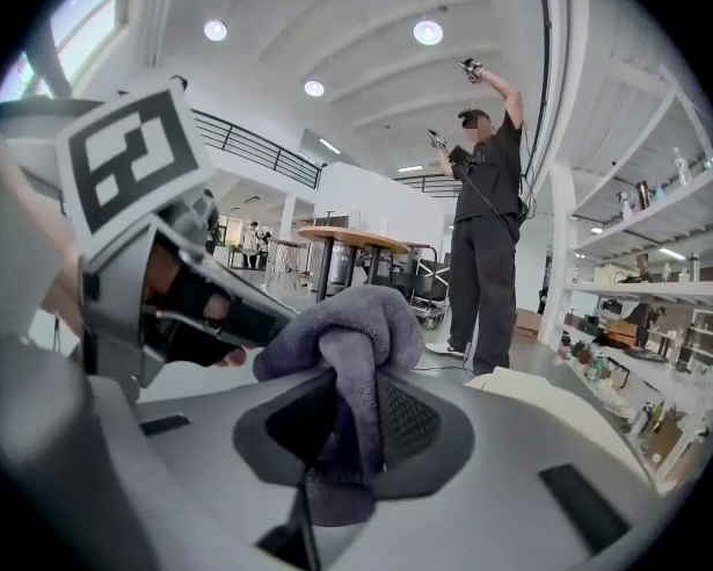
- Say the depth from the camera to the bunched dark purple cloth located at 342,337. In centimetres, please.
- approximately 9.9 centimetres
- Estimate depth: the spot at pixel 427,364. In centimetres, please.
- approximately 99.4 centimetres
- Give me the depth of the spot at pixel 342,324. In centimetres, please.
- approximately 10.1 centimetres
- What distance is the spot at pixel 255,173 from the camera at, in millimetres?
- approximately 3695 millimetres
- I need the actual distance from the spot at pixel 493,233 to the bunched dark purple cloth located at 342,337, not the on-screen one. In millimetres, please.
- approximately 1028 millimetres
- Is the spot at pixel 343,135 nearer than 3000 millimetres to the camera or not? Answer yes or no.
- no
